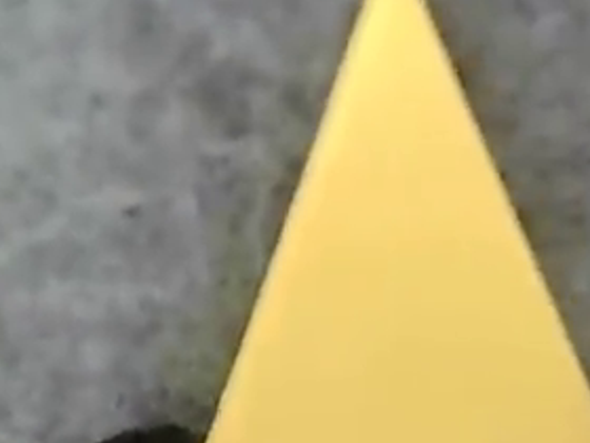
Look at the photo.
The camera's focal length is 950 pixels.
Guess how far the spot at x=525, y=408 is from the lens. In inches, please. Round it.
Its depth is about 4 inches.
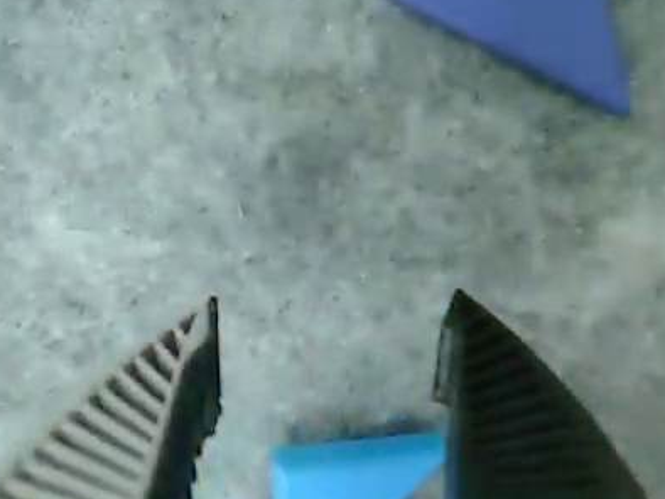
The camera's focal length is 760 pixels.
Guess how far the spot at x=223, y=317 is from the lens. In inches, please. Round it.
Its depth is about 6 inches.
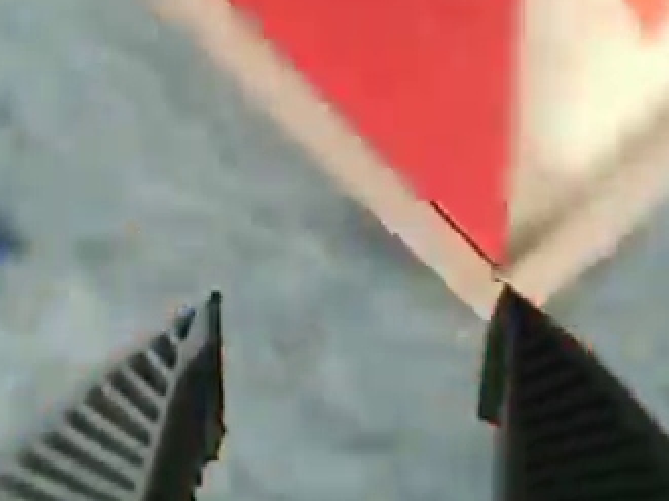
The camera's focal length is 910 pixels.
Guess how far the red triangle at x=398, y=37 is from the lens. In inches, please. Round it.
Its depth is about 7 inches.
